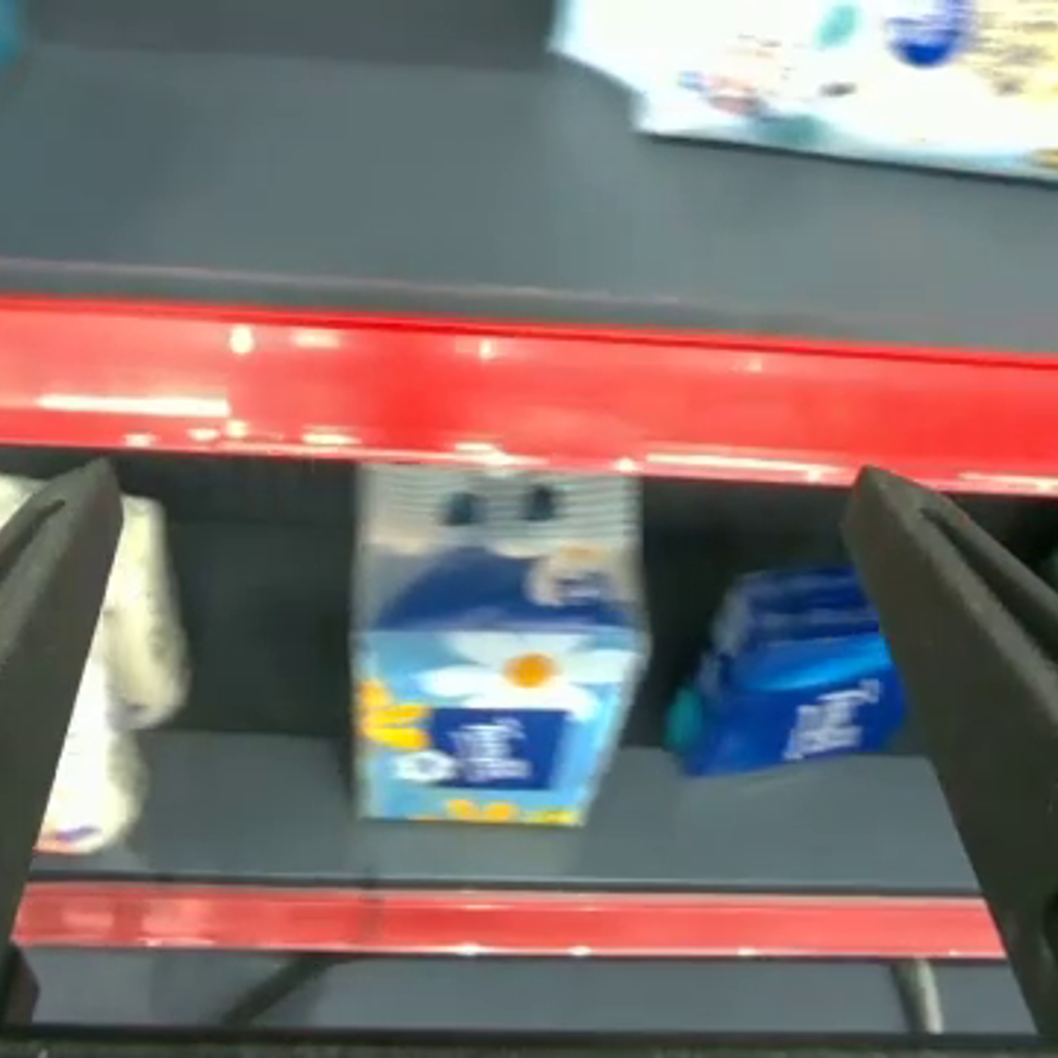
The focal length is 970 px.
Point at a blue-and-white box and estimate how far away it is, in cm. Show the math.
Location: (495, 677)
Edge pixels: (355, 641), (646, 651)
Size in the image = sqrt((646 - 355)**2 + (651 - 641)**2) = 291 px
Real size ~ 14.1 cm
Depth = focal length * real size / size in the image = 970 * 14.1 / 291 = 47.0 cm
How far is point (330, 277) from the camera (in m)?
0.267
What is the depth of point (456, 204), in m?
0.297
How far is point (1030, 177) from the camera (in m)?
0.323
